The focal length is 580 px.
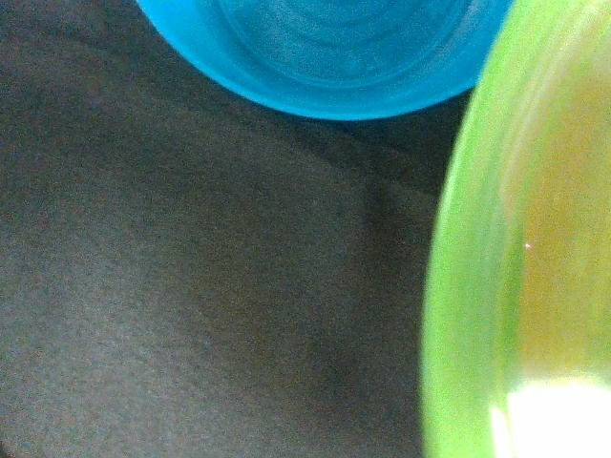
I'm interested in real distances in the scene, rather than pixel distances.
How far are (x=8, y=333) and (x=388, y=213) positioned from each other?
0.13 m

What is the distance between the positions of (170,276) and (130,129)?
0.05 metres

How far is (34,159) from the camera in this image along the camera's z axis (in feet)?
0.62

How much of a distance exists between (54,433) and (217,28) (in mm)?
139

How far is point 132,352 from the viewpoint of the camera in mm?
189

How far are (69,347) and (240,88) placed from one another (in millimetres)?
107

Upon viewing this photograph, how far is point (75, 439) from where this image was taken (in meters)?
0.19

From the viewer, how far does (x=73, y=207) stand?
18.9 centimetres

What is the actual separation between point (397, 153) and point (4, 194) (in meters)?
0.13

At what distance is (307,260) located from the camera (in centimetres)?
18.7

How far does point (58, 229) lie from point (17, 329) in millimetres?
35

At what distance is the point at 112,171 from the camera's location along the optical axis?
0.620ft

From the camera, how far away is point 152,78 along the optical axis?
0.19 m

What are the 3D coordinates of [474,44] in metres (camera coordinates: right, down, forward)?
(0.050, -0.055, 0.174)

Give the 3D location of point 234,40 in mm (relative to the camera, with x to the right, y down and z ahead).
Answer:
(-23, -60, 183)

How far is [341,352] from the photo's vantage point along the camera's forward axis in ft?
0.61

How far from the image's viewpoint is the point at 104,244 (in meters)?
0.19

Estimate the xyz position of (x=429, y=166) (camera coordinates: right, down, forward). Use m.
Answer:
(0.039, -0.020, 0.186)
